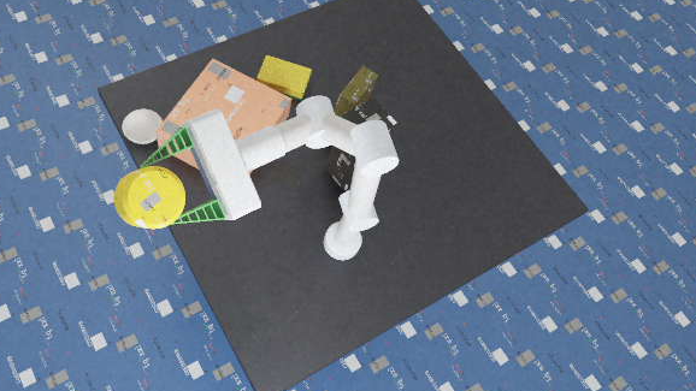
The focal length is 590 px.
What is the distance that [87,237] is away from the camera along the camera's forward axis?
1.785 meters

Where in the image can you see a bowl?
[141,125]

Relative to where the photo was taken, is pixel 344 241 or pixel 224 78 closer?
pixel 344 241

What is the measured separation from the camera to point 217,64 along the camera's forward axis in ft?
3.980

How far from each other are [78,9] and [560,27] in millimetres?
1953

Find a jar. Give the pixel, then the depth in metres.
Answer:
(149, 197), 0.700 metres

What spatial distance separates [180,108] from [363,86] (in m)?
0.366

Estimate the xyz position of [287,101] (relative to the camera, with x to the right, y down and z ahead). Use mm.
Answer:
(-127, -194, 1206)

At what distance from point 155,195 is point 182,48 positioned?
1605 millimetres

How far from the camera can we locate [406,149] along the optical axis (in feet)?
4.232

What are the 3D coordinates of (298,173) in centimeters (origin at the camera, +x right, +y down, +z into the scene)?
(-10.4, -4.5, 121.0)

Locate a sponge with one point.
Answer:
(284,77)

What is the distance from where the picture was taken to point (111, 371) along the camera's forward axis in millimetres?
1636

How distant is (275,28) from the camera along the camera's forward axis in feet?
4.485

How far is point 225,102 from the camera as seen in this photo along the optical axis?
1176mm

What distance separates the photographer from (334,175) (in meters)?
1.214

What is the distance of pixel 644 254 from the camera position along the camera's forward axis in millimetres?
2154

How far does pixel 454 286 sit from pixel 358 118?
0.385 m
